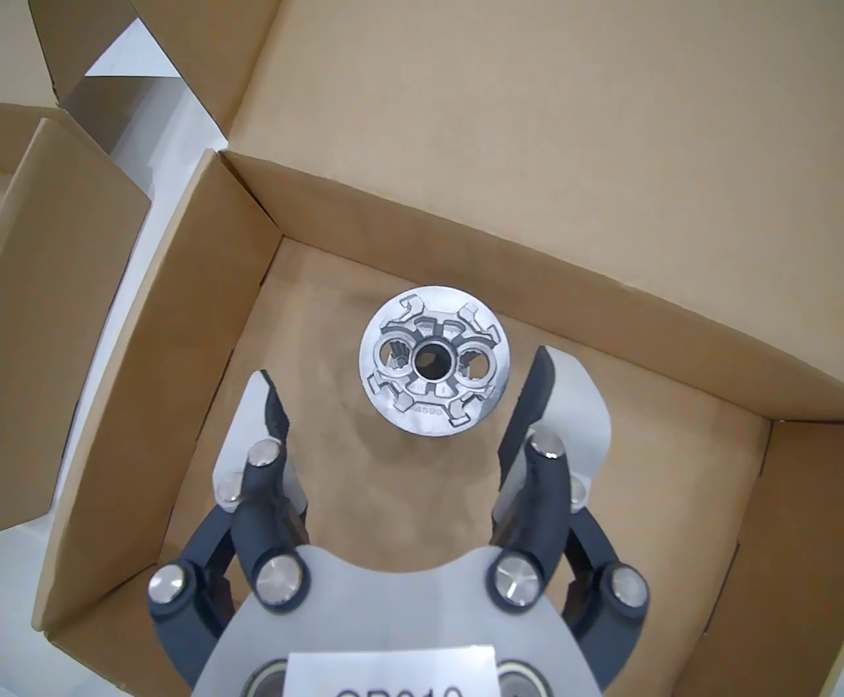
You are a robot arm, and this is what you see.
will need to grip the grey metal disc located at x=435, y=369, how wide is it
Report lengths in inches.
2.2 in
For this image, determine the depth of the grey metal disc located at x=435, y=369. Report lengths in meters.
0.123 m
